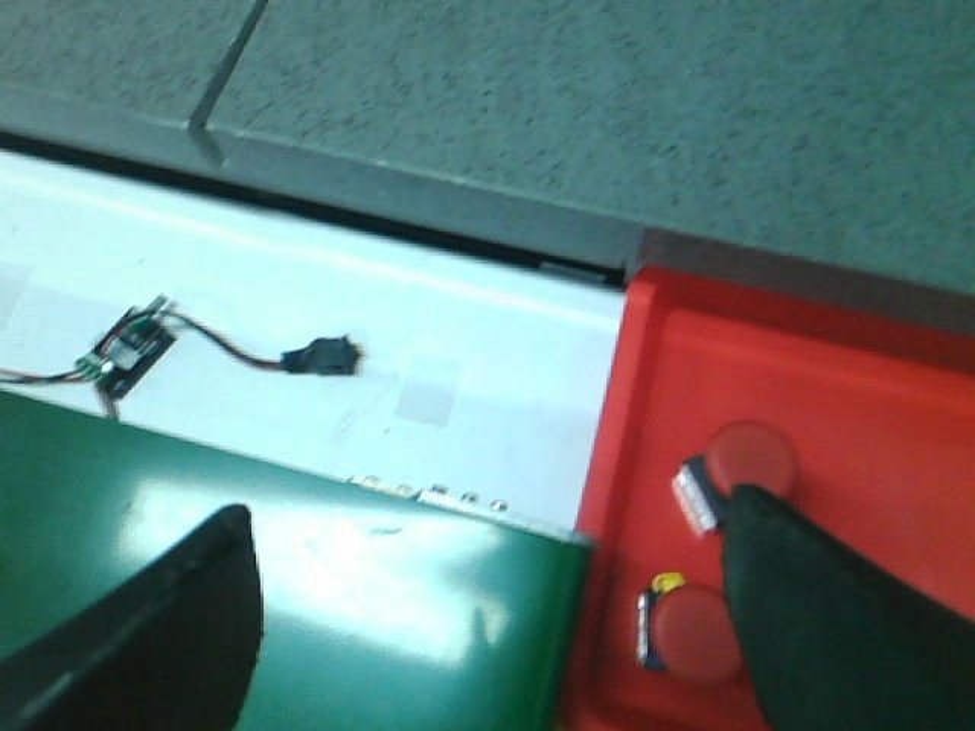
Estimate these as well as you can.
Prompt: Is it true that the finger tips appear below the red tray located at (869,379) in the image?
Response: yes

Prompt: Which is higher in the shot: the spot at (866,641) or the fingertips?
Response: the fingertips

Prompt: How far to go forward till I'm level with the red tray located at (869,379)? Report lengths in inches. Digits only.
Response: 10.9

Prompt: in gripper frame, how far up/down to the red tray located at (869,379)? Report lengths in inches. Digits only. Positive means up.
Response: -3.4

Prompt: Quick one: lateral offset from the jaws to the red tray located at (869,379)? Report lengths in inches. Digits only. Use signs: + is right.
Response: +8.0

